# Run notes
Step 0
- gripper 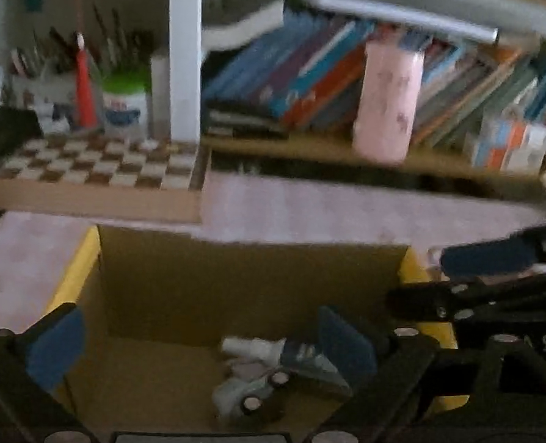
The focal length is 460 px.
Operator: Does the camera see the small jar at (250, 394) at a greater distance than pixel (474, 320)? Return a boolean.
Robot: true
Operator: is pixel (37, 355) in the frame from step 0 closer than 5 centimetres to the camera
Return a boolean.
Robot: false
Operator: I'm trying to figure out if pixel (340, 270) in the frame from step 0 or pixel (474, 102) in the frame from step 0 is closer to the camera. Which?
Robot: pixel (340, 270) in the frame from step 0
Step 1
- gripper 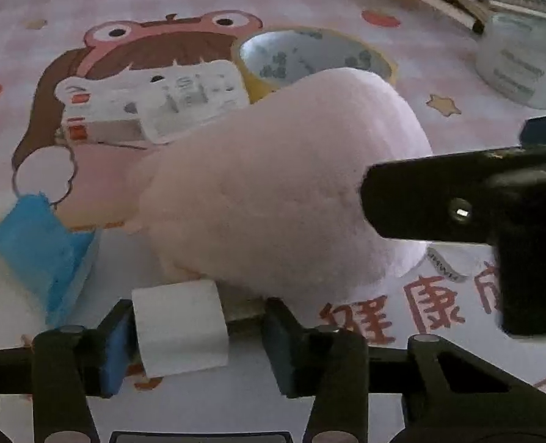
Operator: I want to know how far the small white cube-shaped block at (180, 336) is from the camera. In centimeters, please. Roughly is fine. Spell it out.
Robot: thirteen centimetres
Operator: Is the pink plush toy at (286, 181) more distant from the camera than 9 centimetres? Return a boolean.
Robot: true
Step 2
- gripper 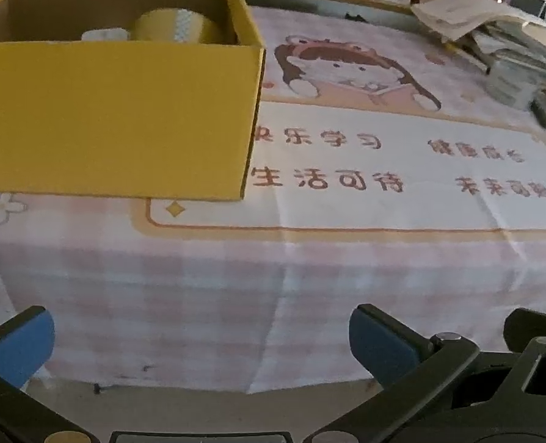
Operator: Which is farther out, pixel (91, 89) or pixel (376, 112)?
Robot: pixel (376, 112)
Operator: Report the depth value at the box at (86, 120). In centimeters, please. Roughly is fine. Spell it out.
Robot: twenty-six centimetres
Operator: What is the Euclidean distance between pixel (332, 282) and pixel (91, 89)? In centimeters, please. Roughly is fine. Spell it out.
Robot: twenty centimetres
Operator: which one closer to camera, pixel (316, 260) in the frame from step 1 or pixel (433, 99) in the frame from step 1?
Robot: pixel (316, 260) in the frame from step 1
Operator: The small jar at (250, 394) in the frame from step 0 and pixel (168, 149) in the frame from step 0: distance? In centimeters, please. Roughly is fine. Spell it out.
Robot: thirty-nine centimetres
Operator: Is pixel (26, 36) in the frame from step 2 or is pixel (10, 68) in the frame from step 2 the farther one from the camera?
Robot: pixel (26, 36) in the frame from step 2
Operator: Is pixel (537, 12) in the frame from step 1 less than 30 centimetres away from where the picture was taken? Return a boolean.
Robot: false
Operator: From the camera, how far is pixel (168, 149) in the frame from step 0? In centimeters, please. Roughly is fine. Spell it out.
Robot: sixty centimetres
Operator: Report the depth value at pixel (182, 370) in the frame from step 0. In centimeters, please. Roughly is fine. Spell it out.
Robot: thirty-five centimetres
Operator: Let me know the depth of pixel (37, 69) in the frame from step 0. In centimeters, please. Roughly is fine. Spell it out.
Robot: seventy-three centimetres
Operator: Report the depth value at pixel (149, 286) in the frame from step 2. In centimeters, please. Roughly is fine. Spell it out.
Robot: thirty centimetres
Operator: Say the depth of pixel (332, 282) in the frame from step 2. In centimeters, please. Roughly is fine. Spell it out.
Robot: thirty-one centimetres
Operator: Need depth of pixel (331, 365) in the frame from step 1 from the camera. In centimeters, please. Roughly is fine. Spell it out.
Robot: nine centimetres
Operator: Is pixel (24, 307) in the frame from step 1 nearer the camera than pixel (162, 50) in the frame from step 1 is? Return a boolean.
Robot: true
